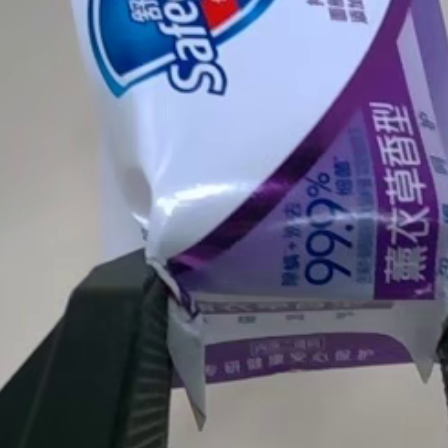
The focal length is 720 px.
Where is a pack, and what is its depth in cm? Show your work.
Position in the image: (260, 32)
Endpoints: (100, 107), (445, 31)
Span in pixels = sqrt((445 - 100)^2 + (107 - 31)^2) = 353 px
Real span ≈ 4.7 cm
Depth = focal length * real span / span in pixels = 720 * 4.7 / 353 = 9.6 cm
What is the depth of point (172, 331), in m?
0.088
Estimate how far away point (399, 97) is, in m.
0.089
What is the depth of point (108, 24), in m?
0.094
